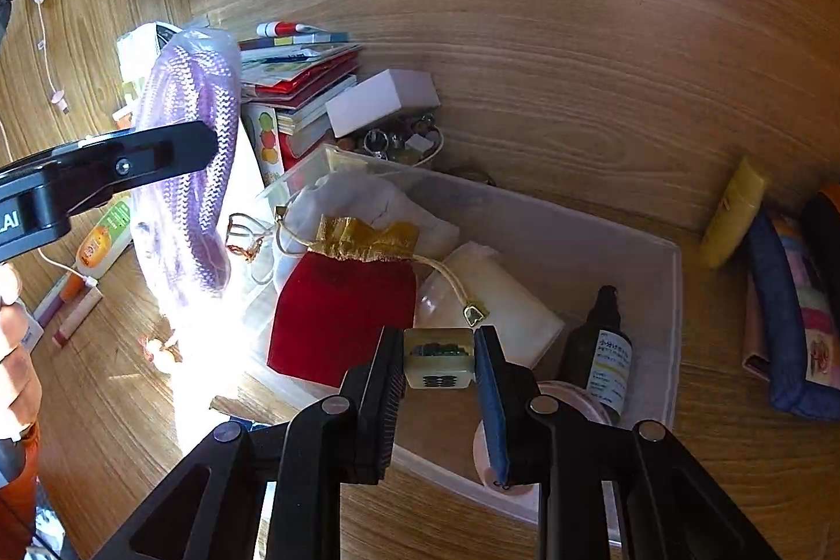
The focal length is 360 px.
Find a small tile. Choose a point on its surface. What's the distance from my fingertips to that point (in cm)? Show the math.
Where the fingertips would meet: pixel (438, 346), depth ~ 12.9 cm
Small tile: pixel (439, 367), depth ~ 11.3 cm
Forward = object depth - fingertip depth = 11.3 - 12.9 = -1.6 cm
Right of the fingertips ~ 0.0 cm
Down from the fingertips ~ 0.3 cm
Straight-line distance = sqrt(forward**2 + right**2 + down**2) = sqrt((-1.6)**2 + 0.0**2 + 0.3**2) = 1.6 cm
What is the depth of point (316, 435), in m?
0.063
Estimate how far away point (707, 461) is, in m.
0.139
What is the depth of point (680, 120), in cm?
23.0
